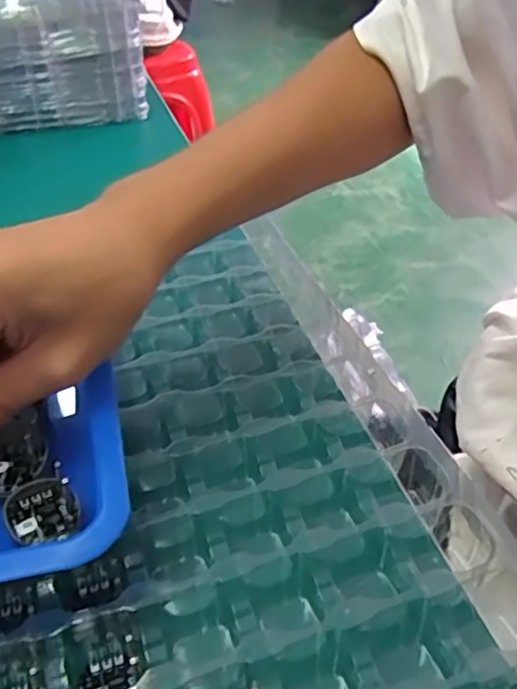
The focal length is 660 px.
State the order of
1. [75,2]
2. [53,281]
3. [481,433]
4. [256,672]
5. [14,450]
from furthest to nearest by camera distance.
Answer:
1. [75,2]
2. [481,433]
3. [14,450]
4. [53,281]
5. [256,672]

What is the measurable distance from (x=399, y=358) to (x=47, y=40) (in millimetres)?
1082

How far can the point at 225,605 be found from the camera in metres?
0.242

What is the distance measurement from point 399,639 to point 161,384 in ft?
0.521

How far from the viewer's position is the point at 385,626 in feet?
0.761

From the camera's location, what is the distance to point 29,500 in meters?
0.238

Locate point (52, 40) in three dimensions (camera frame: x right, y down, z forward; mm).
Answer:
(-177, -261, 579)

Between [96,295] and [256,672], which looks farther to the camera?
[96,295]

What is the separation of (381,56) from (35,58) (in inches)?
14.50

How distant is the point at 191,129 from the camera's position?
1790mm

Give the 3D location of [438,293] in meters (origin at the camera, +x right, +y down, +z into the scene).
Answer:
(0.464, -0.128, 1.697)

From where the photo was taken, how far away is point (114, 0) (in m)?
0.593

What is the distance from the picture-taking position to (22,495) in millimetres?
238

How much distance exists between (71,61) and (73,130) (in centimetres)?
5.9

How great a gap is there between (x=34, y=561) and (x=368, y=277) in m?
1.603

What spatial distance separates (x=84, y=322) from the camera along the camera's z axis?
9.32 inches

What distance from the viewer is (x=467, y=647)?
0.229 meters

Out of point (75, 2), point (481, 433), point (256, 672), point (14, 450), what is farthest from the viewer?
point (75, 2)

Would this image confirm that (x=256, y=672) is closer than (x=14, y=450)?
Yes

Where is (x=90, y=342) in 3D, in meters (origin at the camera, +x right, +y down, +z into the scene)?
(-0.061, 0.000, 0.240)

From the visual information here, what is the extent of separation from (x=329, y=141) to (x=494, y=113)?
0.276 feet

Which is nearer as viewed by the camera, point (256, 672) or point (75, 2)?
point (256, 672)

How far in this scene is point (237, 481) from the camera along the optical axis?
0.945ft
